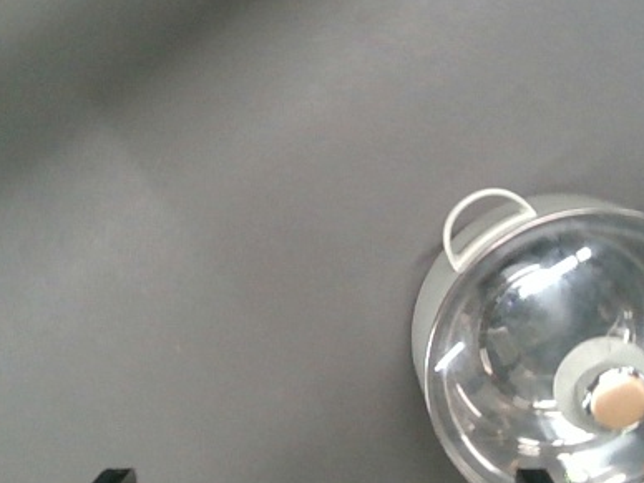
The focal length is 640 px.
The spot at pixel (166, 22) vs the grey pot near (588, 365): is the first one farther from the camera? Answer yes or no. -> Yes
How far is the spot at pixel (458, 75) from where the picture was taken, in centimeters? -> 56.5 centimeters
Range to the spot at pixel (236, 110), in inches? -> 22.9 inches
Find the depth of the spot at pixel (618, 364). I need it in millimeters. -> 405 millimeters
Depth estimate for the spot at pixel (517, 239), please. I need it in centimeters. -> 45.4 centimeters
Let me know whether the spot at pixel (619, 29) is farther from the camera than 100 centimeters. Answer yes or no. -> No
